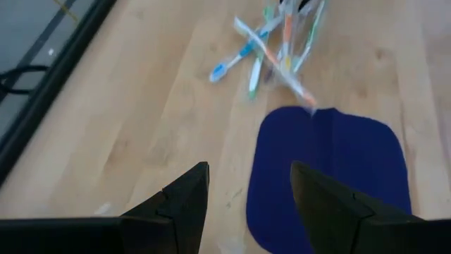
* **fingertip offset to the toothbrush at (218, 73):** 24 mm to the left, then 17 mm up, then 253 mm forward.
